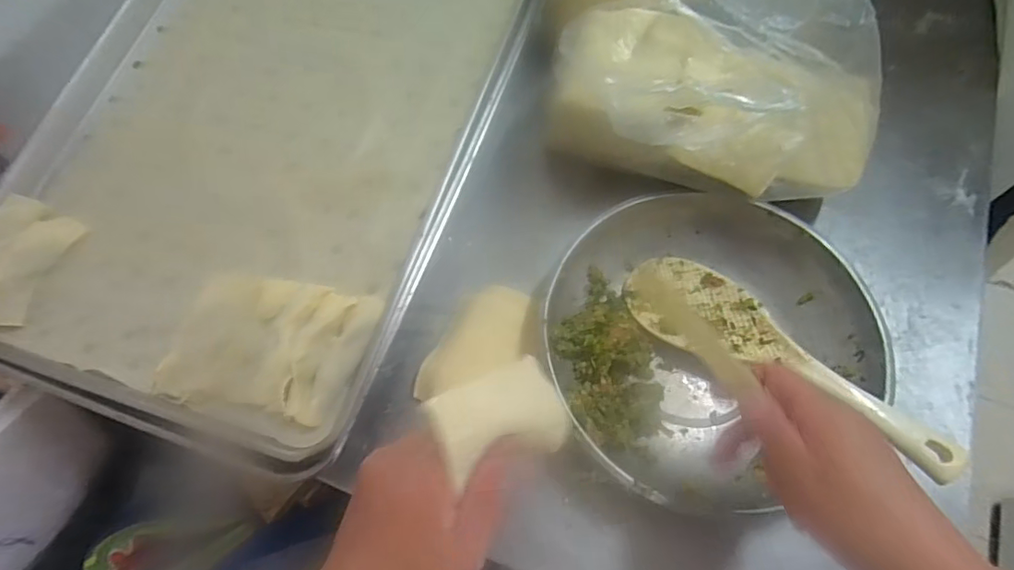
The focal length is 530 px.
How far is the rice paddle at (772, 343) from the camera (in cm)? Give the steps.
Opposite edges: (640, 264), (945, 485)
Physical size ≈ 28.3 cm
Apparent size = √((945 − 640)² + (485 − 264)²) = 377 px
Distance from the camera = focal length × physical size ÷ apparent size = 530 × 28.3 ÷ 377 = 39.8 cm
